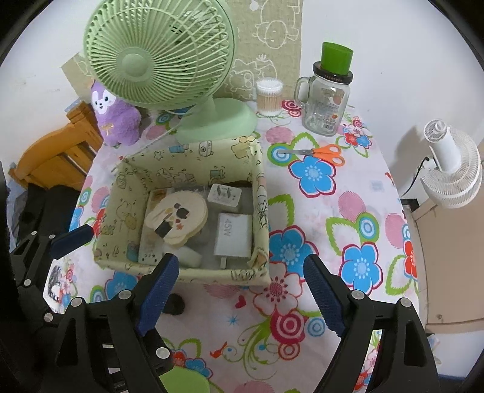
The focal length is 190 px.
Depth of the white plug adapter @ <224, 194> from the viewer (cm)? 23.2 cm.
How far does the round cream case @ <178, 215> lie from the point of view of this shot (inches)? 8.5 in.
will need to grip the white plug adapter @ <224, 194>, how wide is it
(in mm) 41 mm.
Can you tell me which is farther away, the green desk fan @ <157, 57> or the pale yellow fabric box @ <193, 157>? The pale yellow fabric box.
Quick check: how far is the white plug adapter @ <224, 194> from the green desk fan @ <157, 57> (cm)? 18.5 cm.
